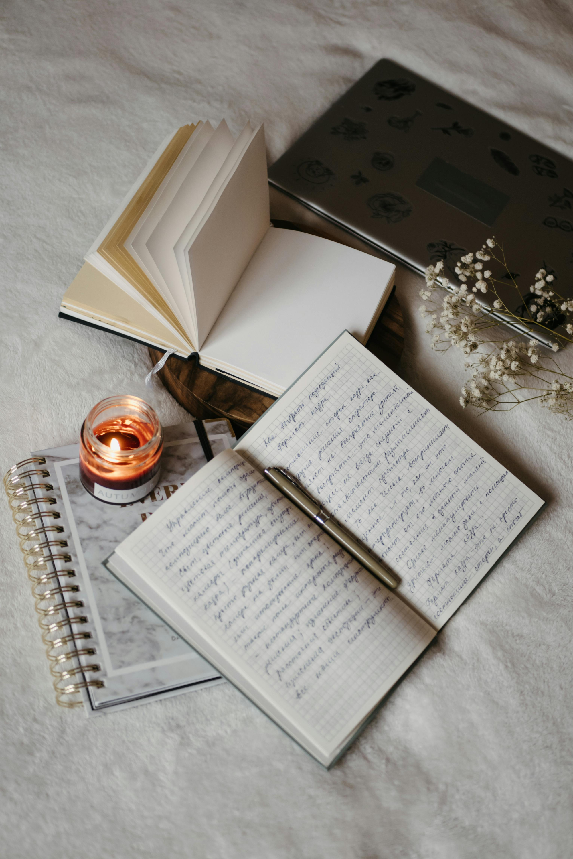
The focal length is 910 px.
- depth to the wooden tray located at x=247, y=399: 78.0 cm
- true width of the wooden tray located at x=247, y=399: 20.7 cm
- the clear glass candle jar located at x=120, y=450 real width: 6.3 cm
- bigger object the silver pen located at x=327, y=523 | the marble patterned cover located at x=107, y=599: the marble patterned cover
